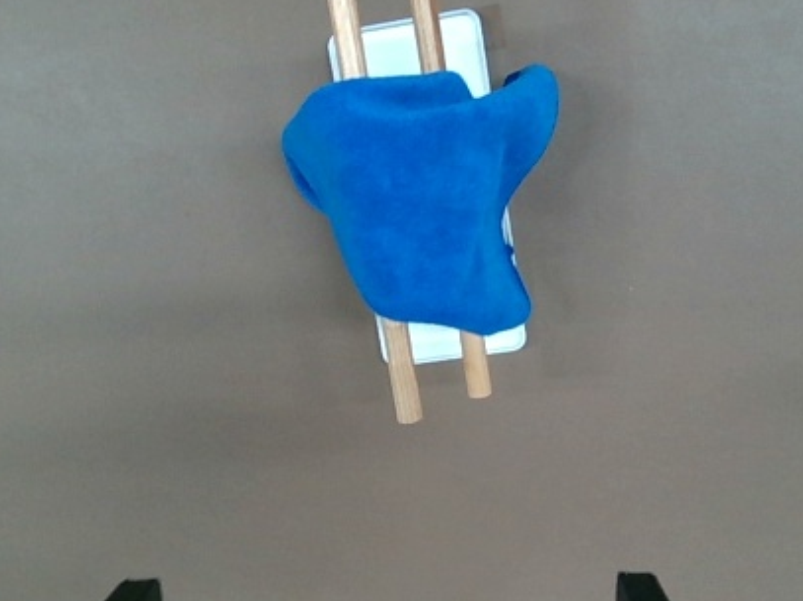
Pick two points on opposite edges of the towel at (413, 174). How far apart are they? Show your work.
Physical size ≈ 13.4 cm
Opposite edges: (393, 320), (427, 76)
Apparent size = √((427 − 393)² + (320 − 76)²) = 246 px
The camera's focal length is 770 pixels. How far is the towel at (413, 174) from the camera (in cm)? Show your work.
Distance from the camera = focal length × physical size ÷ apparent size = 770 × 13.4 ÷ 246 = 41.9 cm
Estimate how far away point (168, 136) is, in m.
0.550
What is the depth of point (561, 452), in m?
0.573
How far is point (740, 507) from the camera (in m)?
0.571
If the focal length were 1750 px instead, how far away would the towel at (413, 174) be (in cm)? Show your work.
Distance from the camera = focal length × physical size ÷ apparent size = 1750 × 13.4 ÷ 246 = 95.3 cm
